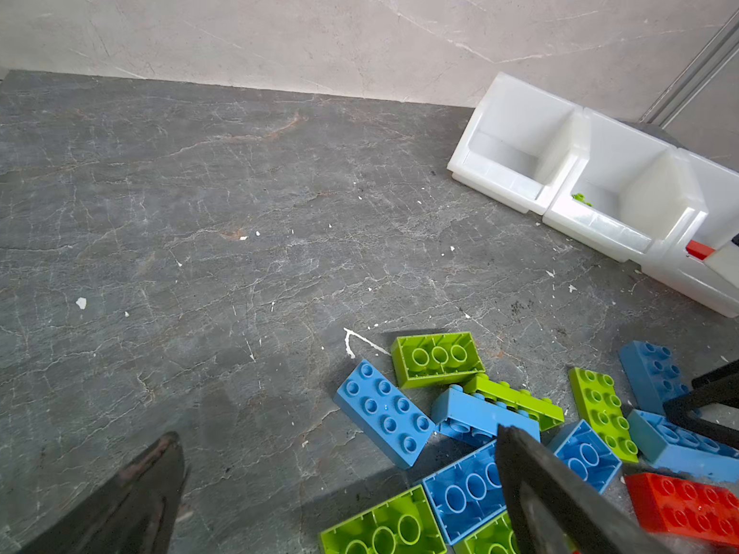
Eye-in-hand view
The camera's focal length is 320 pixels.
In the pointing direction, the distance still to close between the jaws and the narrow lime green lego seen at [387, 539] is 3.4 cm.
Looking down the gripper's axis, the fingertips are behind the blue brick seen at [390, 420] by 8.7 cm.
The distance from the fingertips to the green brick seen at [435, 359] is 17.5 cm.
With respect to the fingers, the blue brick seen at [390, 420] is located on the right.
Judging by the wrist camera, the tool tip reaches alignment with the narrow lime green lego seen at [387, 539] by moving down.
In the left-right direction, the narrow lime green lego seen at [387, 539] is displaced from the claw by 2.5 cm to the right.
